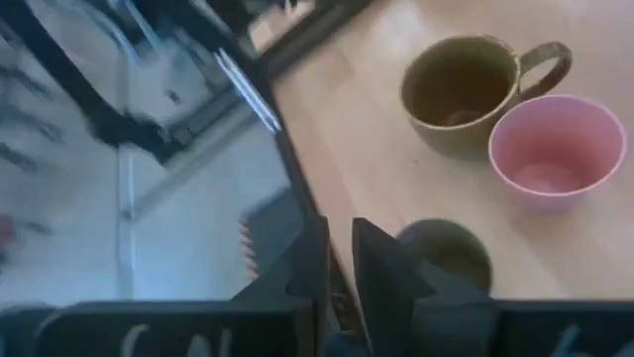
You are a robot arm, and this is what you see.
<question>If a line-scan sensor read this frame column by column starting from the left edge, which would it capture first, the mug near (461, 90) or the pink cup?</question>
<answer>The mug</answer>
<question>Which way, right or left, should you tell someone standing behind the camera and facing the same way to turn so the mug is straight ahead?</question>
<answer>Right</answer>
